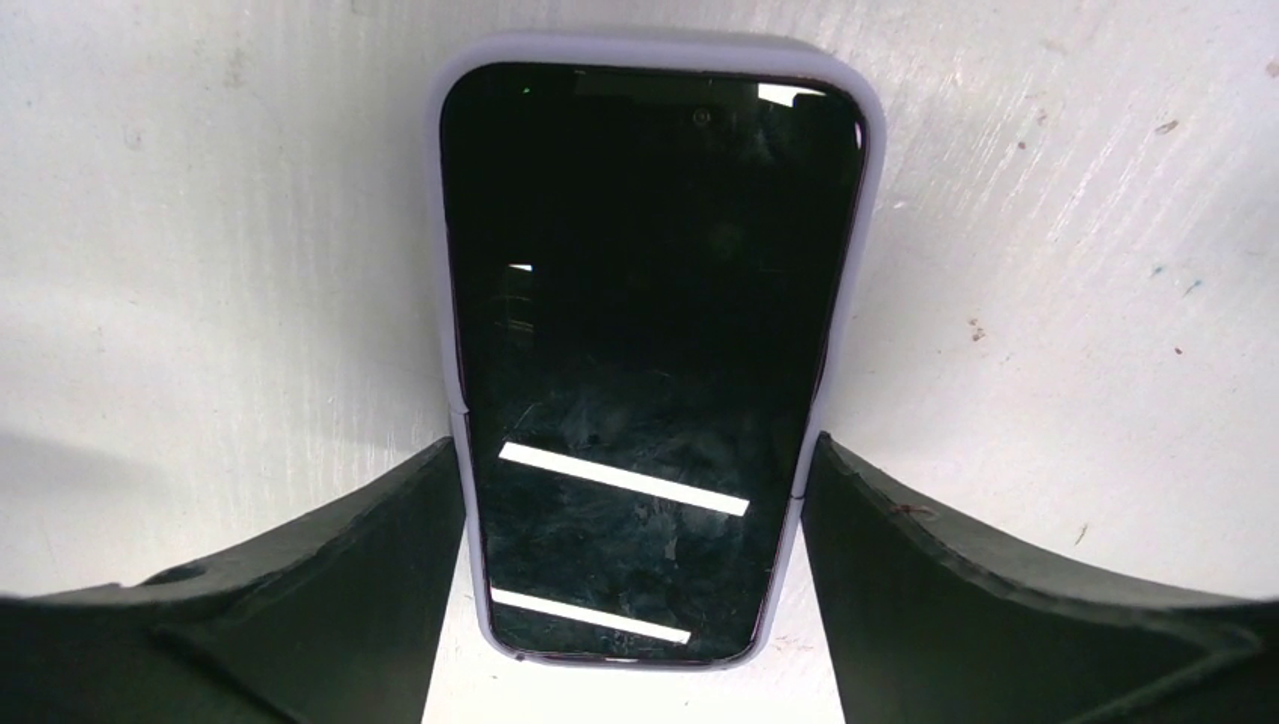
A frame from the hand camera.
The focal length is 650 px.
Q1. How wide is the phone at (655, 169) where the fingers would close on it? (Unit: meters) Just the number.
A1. 0.077

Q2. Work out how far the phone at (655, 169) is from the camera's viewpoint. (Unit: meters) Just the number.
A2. 0.111

